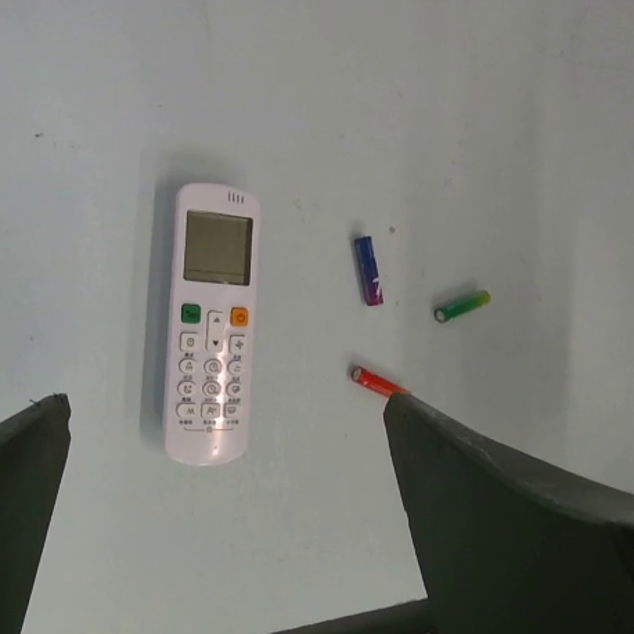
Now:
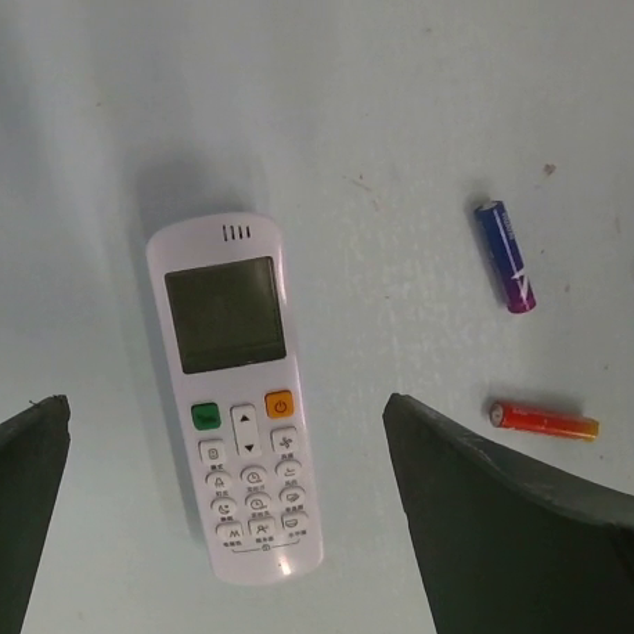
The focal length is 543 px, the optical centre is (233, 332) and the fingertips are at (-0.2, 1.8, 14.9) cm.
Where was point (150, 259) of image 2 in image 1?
[178, 199]
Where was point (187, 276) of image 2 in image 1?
[201, 215]
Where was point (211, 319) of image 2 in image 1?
[208, 248]
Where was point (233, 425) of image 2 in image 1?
[207, 324]
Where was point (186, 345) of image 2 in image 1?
[188, 261]
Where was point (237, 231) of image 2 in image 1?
[236, 197]
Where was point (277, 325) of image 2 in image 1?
[246, 265]
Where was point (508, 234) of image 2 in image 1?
[372, 255]
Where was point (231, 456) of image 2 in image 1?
[201, 348]
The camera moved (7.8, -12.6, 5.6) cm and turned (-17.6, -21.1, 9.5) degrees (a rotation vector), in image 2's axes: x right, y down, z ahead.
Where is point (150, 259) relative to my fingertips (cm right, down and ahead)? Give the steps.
In image 1: (178, 199)
Lens distortion: small
Corrected for the turn = (178, 199) rotated by (17.6, 21.1, -9.5) degrees = (348, -11)
Disparity in y = -11 - 259 = -270 px
Pixels from centre = -11 - 332 = -343 px
Depth = (focal length * move down - pixels from centre * move ahead) / disparity = (543 * (-12.6) - (-343) * 5.6) / (-270) = (-6841.8 - (-1920.8)) / (-270) = -4921 / (-270) = 18.2 cm
Right of the camera = (x - centre x) * depth / focal length = (150 - 233) * 18.2 / 543 = -2.8 cm
Down from the camera = (y - centre y) * depth / focal length = (259 - 332) * 18.2 / 543 = -2.4 cm
Offset = (right, down, depth) - fingertips = (-2.8, -2.4, 18.2) - (-0.2, 1.8, 14.9) = (-2.6, -4.2, 3.3) cm
Between the fingers? no
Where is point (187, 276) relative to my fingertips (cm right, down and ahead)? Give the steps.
In image 1: (201, 215)
Lens distortion: small
Corrected for the turn = (201, 215) rotated by (17.6, 21.1, -9.5) degrees = (378, 1)
Disparity in y = 1 - 276 = -275 px
Pixels from centre = 1 - 332 = -331 px
Depth = (focal length * move down - pixels from centre * move ahead) / disparity = (543 * (-12.6) - (-331) * 5.6) / (-275) = (-6841.8 - (-1853.6)) / (-275) = -4988.2 / (-275) = 18.1 cm
Right of the camera = (x - centre x) * depth / focal length = (187 - 233) * 18.1 / 543 = -1.5 cm
Down from the camera = (y - centre y) * depth / focal length = (276 - 332) * 18.1 / 543 = -1.9 cm
Offset = (right, down, depth) - fingertips = (-1.5, -1.9, 18.1) - (-0.2, 1.8, 14.9) = (-1.3, -3.7, 3.2) cm
Between the fingers? no
